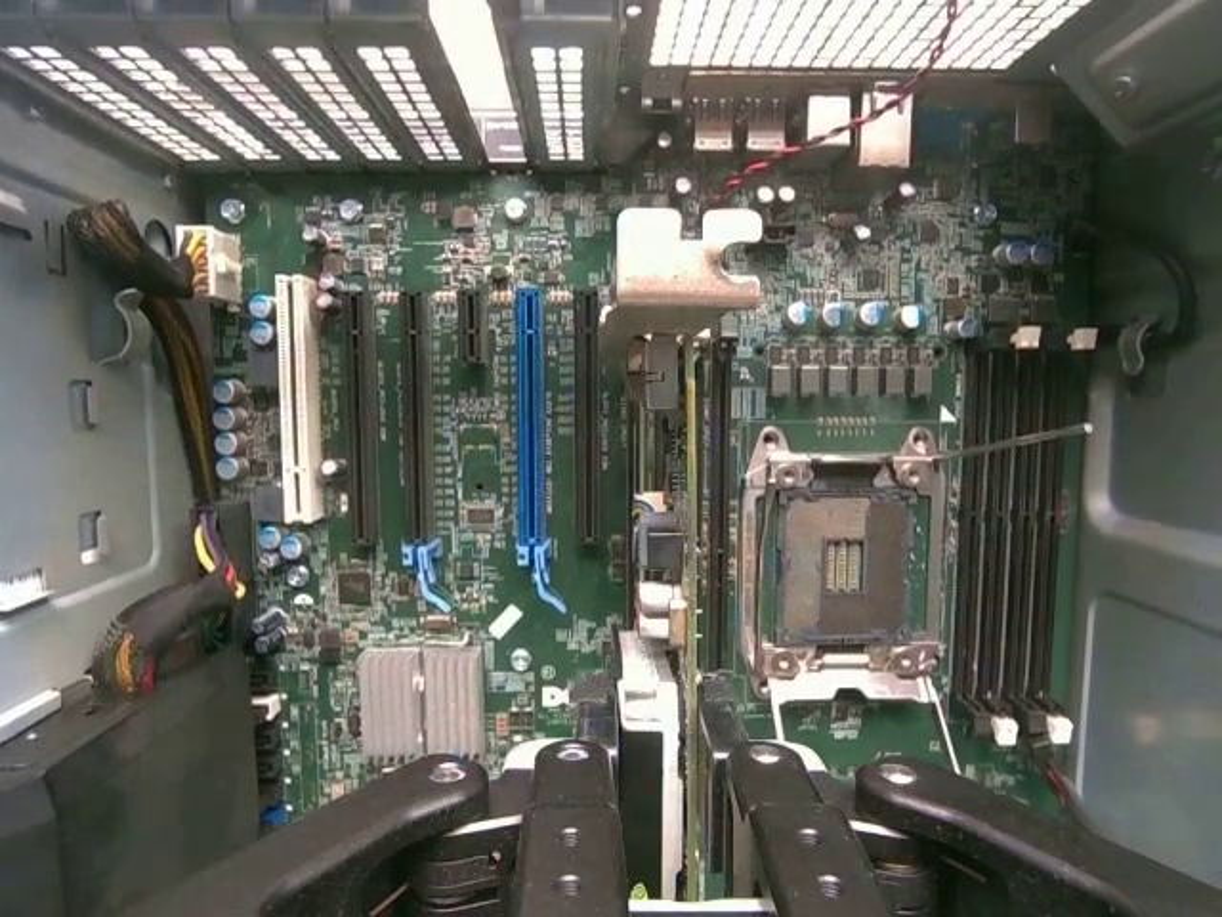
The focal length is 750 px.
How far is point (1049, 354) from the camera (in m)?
0.274
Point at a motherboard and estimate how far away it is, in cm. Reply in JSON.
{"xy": [499, 467], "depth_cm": 27.6}
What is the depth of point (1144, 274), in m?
0.253
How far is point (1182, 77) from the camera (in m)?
0.192
